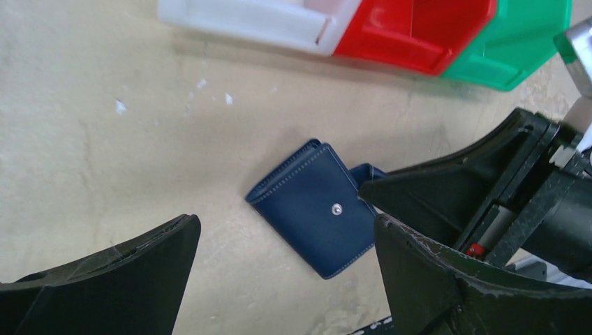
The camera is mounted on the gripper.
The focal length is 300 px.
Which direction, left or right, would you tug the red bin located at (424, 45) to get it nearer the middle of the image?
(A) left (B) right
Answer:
A
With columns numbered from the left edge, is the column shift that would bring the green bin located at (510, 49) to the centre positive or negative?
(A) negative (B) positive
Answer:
A
